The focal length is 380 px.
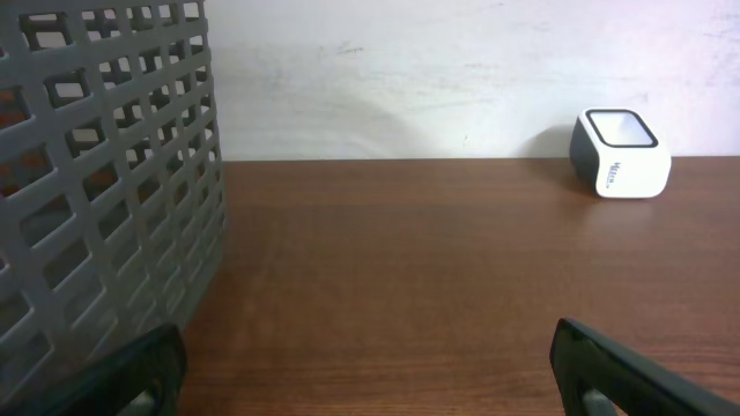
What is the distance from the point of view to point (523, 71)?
1.830 feet

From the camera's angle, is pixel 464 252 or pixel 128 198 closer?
pixel 128 198

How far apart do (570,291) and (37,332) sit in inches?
14.97

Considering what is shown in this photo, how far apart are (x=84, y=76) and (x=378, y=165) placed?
46.1cm

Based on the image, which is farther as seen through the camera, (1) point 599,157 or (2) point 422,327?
(1) point 599,157

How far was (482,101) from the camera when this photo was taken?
1.909 feet

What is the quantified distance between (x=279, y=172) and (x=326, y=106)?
5.03 inches

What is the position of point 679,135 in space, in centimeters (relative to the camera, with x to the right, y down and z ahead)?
(49.8, -11.8, 60.0)

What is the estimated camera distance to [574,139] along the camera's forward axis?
0.553 meters

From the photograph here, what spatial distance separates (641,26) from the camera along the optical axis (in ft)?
1.715

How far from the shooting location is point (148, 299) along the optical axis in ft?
0.784

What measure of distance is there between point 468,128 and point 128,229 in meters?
0.512

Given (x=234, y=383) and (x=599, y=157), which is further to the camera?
(x=599, y=157)

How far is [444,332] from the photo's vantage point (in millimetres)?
312

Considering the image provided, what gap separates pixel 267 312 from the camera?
33.5 centimetres

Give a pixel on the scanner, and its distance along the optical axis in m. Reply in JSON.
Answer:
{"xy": [621, 153], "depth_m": 0.476}

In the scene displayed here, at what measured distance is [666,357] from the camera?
28.6 cm

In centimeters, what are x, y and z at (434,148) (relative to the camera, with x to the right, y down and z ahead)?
(10.4, -10.0, 62.2)
